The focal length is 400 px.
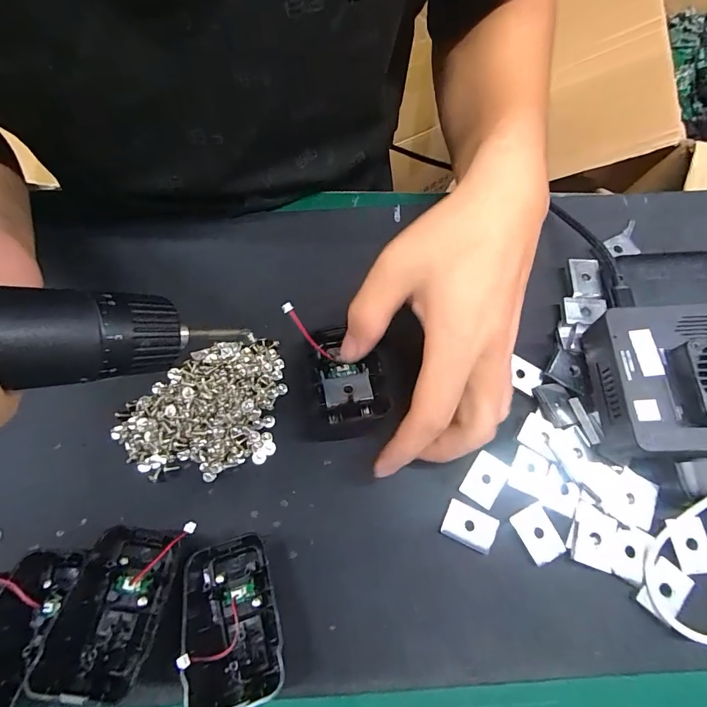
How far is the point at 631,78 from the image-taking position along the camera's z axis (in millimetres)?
509

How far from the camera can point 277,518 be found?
23.4 cm

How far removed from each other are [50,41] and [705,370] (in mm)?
338

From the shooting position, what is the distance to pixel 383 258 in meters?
0.204

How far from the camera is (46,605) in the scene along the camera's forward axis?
209 mm

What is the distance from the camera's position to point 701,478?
21.2 centimetres

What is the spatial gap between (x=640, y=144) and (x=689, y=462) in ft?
1.411

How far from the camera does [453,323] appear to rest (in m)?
0.179

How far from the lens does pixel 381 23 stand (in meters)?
0.210

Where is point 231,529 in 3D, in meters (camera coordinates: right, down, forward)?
(-0.070, 0.101, 0.232)

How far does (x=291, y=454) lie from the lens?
0.810 ft

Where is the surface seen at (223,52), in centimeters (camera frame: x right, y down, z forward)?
(-6.5, -15.0, 19.8)

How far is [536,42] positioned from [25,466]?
410 mm

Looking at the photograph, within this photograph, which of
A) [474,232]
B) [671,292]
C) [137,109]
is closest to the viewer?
[474,232]

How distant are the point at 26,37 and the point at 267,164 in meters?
0.127

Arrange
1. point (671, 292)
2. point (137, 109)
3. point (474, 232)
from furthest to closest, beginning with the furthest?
point (671, 292) → point (137, 109) → point (474, 232)

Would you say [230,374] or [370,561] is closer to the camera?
[370,561]

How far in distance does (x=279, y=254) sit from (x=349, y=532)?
208mm

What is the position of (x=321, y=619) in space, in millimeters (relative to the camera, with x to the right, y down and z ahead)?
(-17, 142, 217)

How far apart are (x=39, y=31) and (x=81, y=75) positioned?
0.021 m

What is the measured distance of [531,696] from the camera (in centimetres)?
20.1

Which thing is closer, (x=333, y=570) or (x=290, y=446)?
(x=333, y=570)
